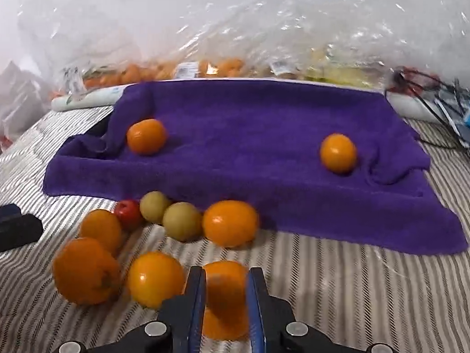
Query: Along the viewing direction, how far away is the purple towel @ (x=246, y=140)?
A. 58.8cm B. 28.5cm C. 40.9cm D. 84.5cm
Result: B
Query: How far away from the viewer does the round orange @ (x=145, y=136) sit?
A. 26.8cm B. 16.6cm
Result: A
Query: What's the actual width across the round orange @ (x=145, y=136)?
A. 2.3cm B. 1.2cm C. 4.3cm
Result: C
